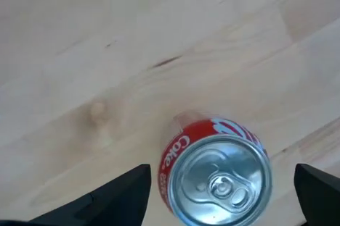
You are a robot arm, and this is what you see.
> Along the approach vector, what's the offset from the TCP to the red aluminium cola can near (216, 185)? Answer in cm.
2.0 cm
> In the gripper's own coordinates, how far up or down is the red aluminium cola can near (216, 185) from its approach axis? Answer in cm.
1.9 cm down
